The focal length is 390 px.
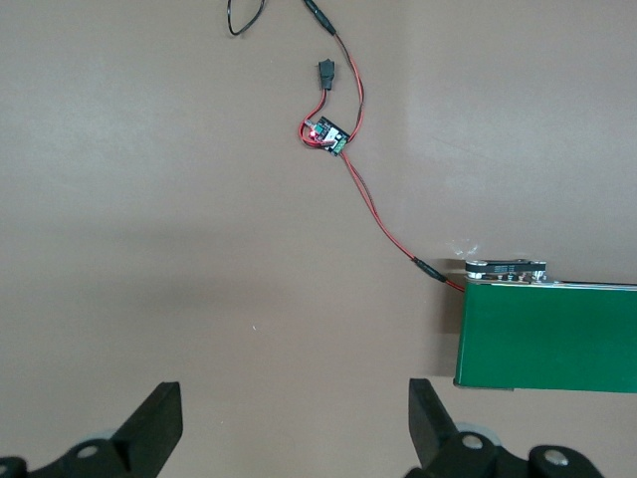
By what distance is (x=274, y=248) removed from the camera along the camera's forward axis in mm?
577

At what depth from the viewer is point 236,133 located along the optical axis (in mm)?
550

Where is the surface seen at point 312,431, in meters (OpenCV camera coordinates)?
(-0.016, 0.307, 0.626)

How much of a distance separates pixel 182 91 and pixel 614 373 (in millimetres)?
718

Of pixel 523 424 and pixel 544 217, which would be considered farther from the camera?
pixel 523 424

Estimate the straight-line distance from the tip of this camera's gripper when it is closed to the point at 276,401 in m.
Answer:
0.496

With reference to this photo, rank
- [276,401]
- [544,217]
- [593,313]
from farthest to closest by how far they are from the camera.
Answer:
[276,401] → [544,217] → [593,313]

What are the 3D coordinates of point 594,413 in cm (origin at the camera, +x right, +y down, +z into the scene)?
(43.9, 27.4, 61.4)

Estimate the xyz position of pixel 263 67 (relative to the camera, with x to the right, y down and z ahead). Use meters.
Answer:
(-0.081, -0.245, 0.535)

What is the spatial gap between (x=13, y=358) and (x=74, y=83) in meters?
0.437

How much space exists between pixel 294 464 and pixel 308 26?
67.4 centimetres

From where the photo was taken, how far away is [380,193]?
56.3 cm

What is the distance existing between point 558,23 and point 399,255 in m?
0.384

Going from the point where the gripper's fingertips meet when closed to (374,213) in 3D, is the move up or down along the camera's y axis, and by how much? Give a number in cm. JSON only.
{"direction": "up", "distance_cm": 10.6}

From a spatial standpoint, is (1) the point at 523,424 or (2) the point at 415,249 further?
(1) the point at 523,424

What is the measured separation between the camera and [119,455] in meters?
0.105

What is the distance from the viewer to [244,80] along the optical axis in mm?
537

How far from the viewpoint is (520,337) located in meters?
0.525

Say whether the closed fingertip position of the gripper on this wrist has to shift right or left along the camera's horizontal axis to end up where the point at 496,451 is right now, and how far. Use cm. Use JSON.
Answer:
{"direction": "right", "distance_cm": 5.6}

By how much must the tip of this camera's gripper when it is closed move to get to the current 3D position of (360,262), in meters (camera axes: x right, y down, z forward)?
(0.069, -0.034, 0.416)

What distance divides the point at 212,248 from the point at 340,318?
221 mm

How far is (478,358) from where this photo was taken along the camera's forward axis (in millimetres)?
531

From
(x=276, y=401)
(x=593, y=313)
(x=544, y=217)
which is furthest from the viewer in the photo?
(x=276, y=401)

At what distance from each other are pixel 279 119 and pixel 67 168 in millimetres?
319

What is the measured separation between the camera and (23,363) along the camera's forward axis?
23.91 inches

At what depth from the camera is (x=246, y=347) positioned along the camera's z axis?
602 millimetres
